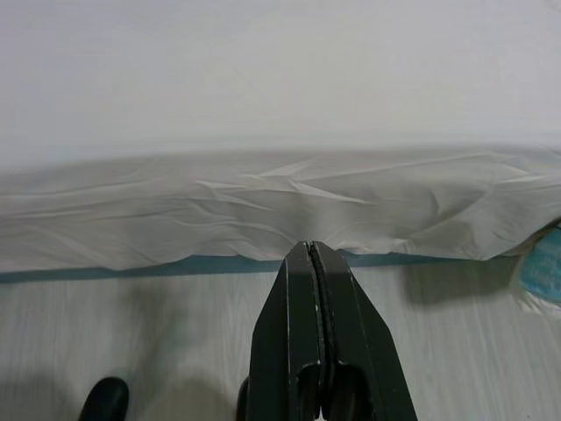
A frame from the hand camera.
Pixel (x=401, y=390) further away than pixel (x=383, y=206)? -> No.
what depth is pixel (x=91, y=344) at
A rough figure will do. Use a full sentence. -> Measured from the camera, pixel (x=91, y=344) is 65 cm away.
What's the distance from my viewpoint to pixel (x=223, y=27)? A rough figure will do. Use a full sentence. -> Measured from the camera, pixel (x=223, y=27) is 32 cm away.
If you stretched a string from pixel (x=138, y=54) straight to pixel (x=91, y=344), how long would it be? A rough figure will do. Use a full sentence. -> Measured in 3D, the distance from pixel (x=138, y=54) to pixel (x=91, y=344) is 57 cm.
Looking at this photo, what's the depth of pixel (x=287, y=52)? A rough figure will do. Use a full sentence. -> Pixel (x=287, y=52) has a depth from the camera of 32 cm.
Work out how far pixel (x=138, y=54) is from the camera's viewpoint. A rough figure will do. Use a full sentence. -> Pixel (x=138, y=54) appears at a camera distance of 31 cm.
